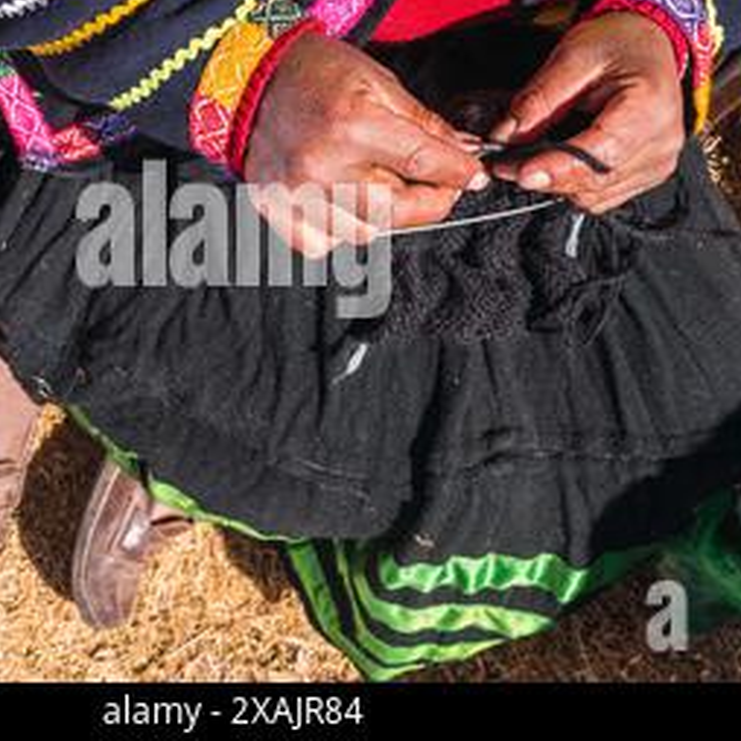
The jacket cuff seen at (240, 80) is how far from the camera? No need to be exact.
approximately 49 in
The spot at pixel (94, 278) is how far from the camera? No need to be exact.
approximately 55 in
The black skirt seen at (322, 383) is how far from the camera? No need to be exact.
approximately 54 in
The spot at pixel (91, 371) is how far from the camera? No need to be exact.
approximately 55 in
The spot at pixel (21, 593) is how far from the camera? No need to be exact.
approximately 70 in
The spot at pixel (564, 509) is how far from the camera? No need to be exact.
approximately 56 in
